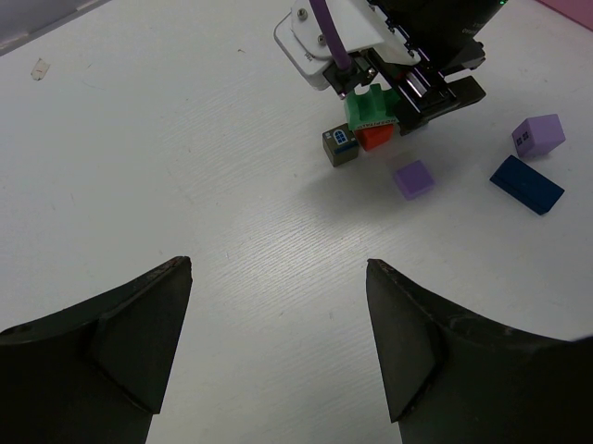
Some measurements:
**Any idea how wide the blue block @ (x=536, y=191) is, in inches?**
I'd estimate 1.2 inches.

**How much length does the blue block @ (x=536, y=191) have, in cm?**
Maybe 6.0 centimetres.

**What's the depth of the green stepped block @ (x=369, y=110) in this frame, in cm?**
Around 34.8 centimetres.

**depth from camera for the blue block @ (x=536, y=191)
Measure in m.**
I'd estimate 0.350 metres.

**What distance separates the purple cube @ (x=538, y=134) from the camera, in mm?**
The camera is 347 millimetres from the purple cube @ (x=538, y=134).

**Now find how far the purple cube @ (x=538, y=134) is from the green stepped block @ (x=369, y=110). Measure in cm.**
Straight line: 16.5 centimetres.

